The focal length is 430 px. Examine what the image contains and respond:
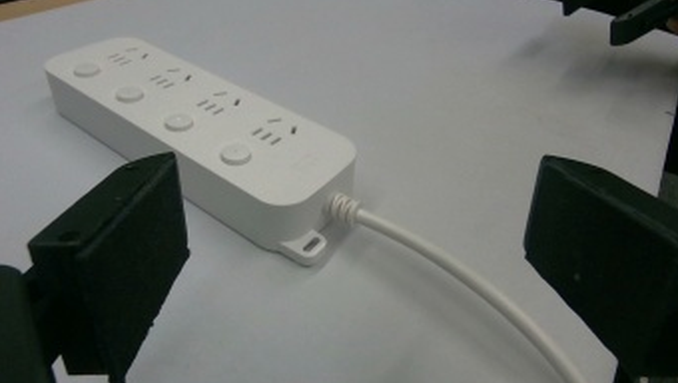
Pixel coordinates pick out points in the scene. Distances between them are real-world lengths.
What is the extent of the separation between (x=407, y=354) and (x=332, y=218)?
0.07 m

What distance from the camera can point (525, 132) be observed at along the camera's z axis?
1.040 ft

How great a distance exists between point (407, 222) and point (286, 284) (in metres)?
0.08

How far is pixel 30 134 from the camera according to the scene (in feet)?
0.84

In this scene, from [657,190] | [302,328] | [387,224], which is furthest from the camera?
[657,190]

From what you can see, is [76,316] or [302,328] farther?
[302,328]

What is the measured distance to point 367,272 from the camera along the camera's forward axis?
0.668 ft

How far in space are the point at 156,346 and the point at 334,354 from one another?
0.07 m

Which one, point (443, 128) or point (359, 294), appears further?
point (443, 128)

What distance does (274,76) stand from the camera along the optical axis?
343 millimetres

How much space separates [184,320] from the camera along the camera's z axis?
0.573ft

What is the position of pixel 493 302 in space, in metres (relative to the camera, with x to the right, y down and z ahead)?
(0.063, 0.045, 0.178)

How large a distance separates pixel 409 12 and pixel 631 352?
1.547ft

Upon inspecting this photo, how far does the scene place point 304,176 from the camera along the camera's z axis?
0.671 feet

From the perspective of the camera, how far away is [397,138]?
0.29 metres

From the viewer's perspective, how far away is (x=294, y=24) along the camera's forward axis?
1.405 ft

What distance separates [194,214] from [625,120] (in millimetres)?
331

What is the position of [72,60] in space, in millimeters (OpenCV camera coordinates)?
(-168, -82, 265)

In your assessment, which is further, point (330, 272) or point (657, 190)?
point (657, 190)

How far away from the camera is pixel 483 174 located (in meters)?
0.27

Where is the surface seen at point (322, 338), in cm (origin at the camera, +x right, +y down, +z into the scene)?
(-0.7, 6.0, 17.5)

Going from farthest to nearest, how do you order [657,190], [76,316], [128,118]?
[657,190] > [128,118] > [76,316]

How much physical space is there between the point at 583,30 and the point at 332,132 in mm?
414
